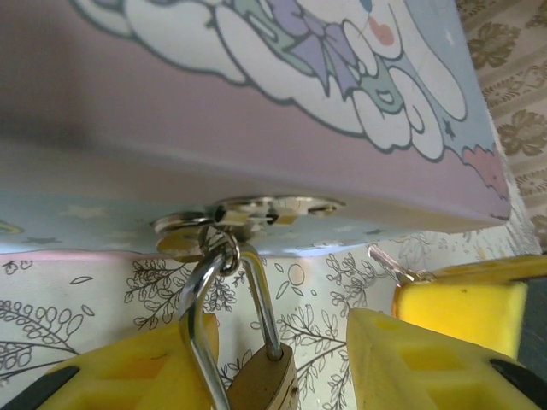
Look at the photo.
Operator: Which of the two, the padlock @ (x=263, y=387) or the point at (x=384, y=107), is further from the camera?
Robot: padlock @ (x=263, y=387)
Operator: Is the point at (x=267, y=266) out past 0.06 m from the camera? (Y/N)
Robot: Y
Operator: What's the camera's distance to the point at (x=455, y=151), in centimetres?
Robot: 7.4
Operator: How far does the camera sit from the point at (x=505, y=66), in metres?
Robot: 0.483
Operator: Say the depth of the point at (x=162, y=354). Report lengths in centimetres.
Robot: 7.1
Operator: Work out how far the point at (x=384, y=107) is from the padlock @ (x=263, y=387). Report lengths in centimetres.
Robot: 8.0
